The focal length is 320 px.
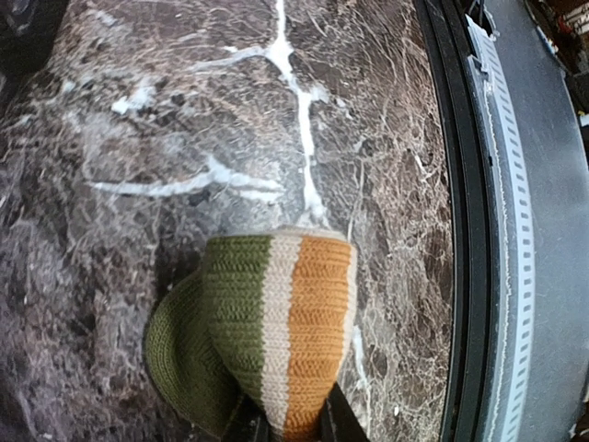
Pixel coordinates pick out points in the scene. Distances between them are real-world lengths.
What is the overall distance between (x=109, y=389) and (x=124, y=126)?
9.4 centimetres

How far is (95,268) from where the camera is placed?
9.2cm

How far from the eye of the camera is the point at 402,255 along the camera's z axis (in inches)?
5.80

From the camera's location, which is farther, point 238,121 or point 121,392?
point 238,121

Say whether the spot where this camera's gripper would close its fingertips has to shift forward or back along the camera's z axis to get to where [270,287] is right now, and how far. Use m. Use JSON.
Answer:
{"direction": "back", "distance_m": 0.018}

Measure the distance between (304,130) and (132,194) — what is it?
0.249ft

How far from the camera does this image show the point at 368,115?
0.151m

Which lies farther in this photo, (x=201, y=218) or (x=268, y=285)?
(x=201, y=218)

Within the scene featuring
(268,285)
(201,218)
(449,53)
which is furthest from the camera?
(449,53)

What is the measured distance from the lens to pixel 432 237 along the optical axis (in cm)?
15.9

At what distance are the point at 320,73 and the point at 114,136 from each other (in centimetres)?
9.9

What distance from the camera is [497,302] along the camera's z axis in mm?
181

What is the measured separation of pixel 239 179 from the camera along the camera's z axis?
0.387ft

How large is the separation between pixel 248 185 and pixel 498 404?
0.764 feet

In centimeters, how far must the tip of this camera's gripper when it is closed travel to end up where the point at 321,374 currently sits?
2.7

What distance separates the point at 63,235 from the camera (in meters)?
0.088

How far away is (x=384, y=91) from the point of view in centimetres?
15.9

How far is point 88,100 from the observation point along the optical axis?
96 mm

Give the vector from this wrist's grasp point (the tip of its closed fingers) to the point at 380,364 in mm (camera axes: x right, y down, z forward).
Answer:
(42, 13, 42)

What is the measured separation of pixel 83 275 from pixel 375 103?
0.155 meters

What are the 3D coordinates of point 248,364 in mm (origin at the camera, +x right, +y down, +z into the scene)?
(-10, 35, 72)

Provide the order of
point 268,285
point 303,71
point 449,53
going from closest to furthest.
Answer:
point 268,285, point 303,71, point 449,53

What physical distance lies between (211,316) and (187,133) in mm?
69

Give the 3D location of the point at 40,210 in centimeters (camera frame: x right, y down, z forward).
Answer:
(-8.4, -0.4, 8.5)

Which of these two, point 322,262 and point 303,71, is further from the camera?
point 303,71

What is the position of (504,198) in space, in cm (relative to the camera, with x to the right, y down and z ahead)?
(16.3, -1.8, 19.7)

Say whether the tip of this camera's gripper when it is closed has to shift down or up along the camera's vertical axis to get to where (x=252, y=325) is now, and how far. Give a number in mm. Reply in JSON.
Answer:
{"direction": "up", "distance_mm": 29}
